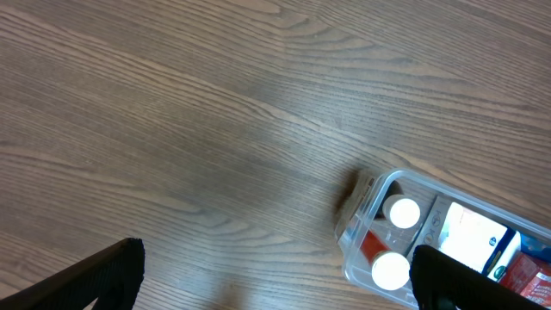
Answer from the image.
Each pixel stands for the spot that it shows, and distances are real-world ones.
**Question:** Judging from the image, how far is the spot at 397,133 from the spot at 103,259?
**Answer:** about 14.6 inches

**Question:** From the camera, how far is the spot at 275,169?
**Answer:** about 14.7 inches

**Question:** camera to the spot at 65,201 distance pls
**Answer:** about 14.5 inches

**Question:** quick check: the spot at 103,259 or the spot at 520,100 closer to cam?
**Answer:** the spot at 103,259

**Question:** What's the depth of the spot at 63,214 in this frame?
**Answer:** about 14.6 inches

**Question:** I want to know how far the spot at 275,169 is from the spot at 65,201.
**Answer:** about 11.2 inches

